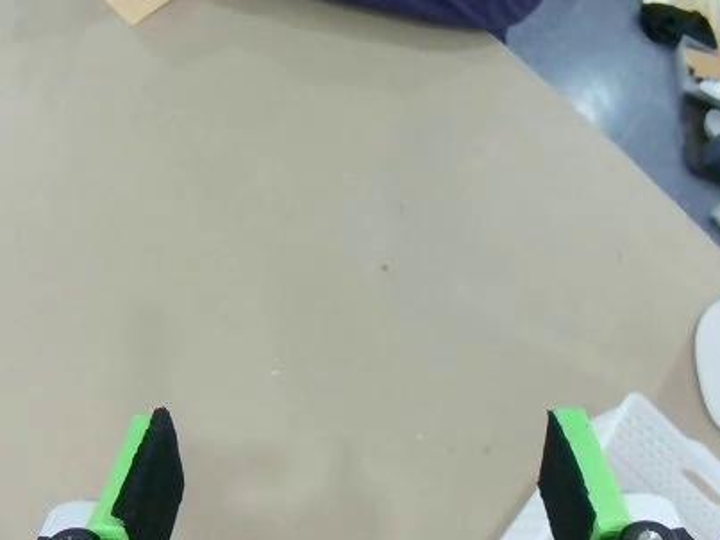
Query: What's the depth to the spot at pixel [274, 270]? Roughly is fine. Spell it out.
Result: forty-six centimetres
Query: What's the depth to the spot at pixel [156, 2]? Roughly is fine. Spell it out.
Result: fifty-two centimetres
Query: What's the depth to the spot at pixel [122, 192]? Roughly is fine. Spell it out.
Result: forty-six centimetres
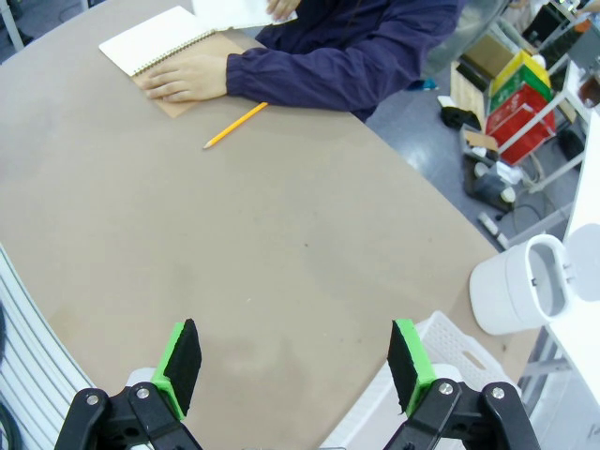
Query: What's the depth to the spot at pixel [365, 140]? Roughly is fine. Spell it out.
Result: fifty-seven centimetres
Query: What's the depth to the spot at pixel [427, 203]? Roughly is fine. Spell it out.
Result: fifty-six centimetres
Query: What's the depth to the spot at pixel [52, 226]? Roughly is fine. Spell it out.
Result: forty centimetres
